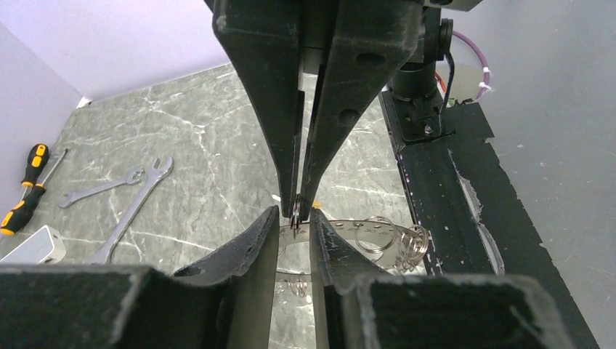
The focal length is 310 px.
Need depth of the spot at pixel (102, 246) from the camera. Answer in cm.
47.8 cm.
Relative to the spot at pixel (554, 25), how far back does the spot at pixel (117, 29) sit in cm?
17.7 cm.
The spot at pixel (465, 88) vs the spot at pixel (614, 147), which is nearer the lens?
The spot at pixel (614, 147).
Compare the spot at pixel (582, 162) with the spot at pixel (129, 22): which one is closer to the camera?
The spot at pixel (582, 162).
What is the direct line distance between the spot at pixel (465, 88) and the spot at pixel (102, 246) in cm?
59.9 cm.
Compute the norm of the vector from the spot at pixel (554, 25) to the spot at pixel (582, 162). Answer in cm.
26.8 cm.
